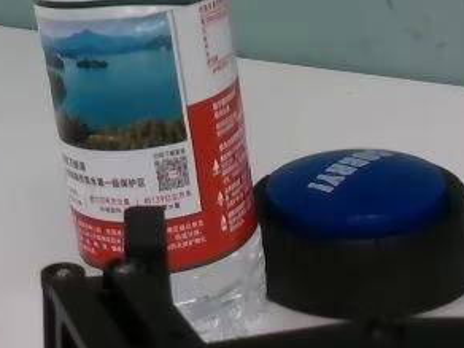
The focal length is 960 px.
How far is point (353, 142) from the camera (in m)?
0.496
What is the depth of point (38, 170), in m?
0.515
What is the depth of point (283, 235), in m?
0.342
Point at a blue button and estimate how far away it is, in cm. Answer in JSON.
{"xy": [344, 193], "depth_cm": 34.5}
